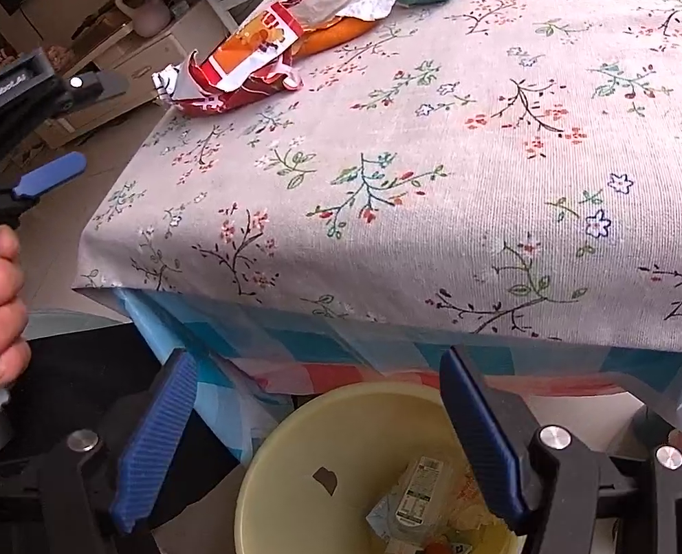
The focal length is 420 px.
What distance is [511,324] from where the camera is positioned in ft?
0.507

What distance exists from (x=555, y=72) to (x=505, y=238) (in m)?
0.097

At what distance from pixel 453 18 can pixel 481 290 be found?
0.190 metres

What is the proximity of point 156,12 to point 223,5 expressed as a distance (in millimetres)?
278

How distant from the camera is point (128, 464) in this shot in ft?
0.228

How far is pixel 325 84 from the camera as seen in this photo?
0.242 m

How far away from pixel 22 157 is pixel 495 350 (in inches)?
166.19

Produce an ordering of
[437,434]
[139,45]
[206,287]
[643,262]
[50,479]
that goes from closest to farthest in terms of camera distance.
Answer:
[50,479] < [643,262] < [206,287] < [437,434] < [139,45]

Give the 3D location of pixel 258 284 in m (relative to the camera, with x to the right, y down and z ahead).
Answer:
(-0.040, 0.004, 0.203)

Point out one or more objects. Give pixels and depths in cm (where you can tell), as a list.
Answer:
- clear plastic bottle [409,518]
- snack bag [251,62]: 25.6 cm

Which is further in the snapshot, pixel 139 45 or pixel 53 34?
pixel 53 34

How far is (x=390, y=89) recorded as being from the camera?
0.688 ft

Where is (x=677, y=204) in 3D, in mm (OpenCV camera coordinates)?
(108, -21, 102)

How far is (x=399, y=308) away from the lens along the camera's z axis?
0.569ft

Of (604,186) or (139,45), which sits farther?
(139,45)

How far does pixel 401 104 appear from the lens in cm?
19.6

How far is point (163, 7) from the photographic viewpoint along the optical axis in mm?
1351

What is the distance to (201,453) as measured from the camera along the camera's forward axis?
0.331m
